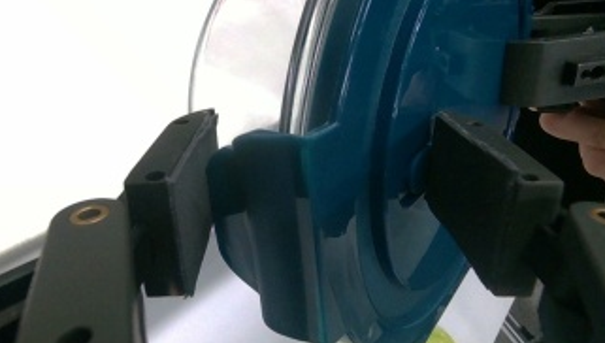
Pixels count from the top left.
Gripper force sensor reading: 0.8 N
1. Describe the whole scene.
Dark gripper fingers are positioned on either side of a teal plastic lid with a tab at its edge, next to a clear, rounded container. Another dark gripper-like device and part of a person's hand appear at the right. The background is mostly bright white, with a bit of yellow-green near the bottom.
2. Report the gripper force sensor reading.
The gripper force sensor reads 0.8 N.
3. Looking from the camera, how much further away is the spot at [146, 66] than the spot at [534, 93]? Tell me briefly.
It's 11.7 inches deeper.
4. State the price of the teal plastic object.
Can't tell from a photo.
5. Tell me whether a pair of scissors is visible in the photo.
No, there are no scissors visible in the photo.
